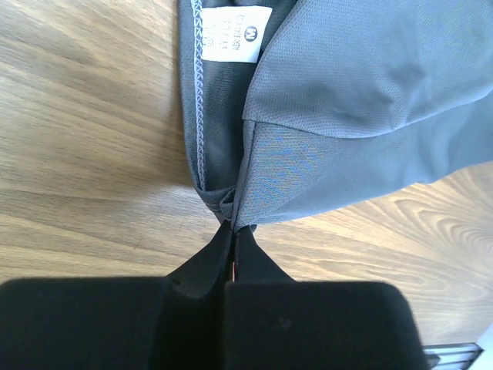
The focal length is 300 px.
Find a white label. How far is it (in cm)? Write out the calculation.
Location: (233, 28)
Opposite edges: (202, 34), (263, 34)
Apparent size = 263 - 202 = 61 px
Actual size: about 3.0 cm
Depth = focal length * actual size / apparent size = 300 * 3.0 / 61 = 14.8 cm
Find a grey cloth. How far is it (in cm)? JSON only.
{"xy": [365, 99], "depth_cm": 19.2}
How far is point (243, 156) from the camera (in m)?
0.170
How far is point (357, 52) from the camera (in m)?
0.175
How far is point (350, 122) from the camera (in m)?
0.190
